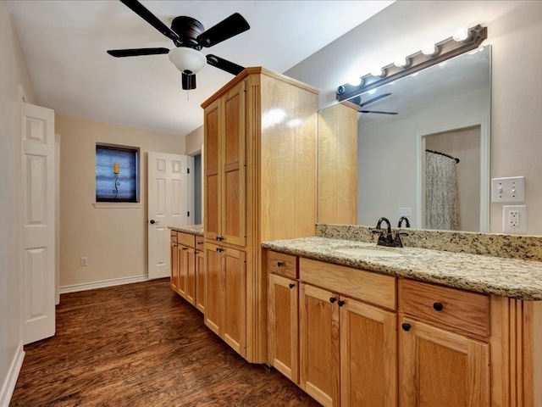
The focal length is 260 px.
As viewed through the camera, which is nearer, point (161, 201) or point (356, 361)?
point (356, 361)

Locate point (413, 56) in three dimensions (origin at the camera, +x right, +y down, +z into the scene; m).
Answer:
(0.88, -0.90, 1.62)

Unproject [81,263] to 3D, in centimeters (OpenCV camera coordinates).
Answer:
(-266, 84, 372)

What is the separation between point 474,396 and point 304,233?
129cm

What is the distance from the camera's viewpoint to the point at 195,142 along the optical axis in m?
4.37

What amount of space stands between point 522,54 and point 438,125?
444mm

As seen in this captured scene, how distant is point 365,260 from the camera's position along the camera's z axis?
118cm

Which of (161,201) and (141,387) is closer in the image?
(141,387)

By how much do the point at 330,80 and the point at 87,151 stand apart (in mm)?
3528

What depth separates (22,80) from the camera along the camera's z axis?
7.39 feet

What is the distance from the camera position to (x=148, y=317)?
2756mm

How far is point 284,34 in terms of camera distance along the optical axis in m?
2.01

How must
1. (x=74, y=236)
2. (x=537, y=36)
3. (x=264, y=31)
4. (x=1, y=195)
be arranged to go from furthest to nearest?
(x=74, y=236) > (x=264, y=31) > (x=1, y=195) > (x=537, y=36)

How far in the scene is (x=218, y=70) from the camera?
2555mm

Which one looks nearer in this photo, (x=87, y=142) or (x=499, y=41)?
(x=499, y=41)

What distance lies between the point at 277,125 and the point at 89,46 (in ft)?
5.61

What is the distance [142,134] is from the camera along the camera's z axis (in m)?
4.25

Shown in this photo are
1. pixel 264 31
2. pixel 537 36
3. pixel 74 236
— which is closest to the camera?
pixel 537 36

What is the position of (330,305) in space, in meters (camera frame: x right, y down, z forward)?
(0.31, 0.53, 1.38)

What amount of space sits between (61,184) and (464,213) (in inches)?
176

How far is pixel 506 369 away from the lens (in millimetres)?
830

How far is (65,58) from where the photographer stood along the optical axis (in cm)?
233

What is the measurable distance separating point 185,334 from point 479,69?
283 centimetres
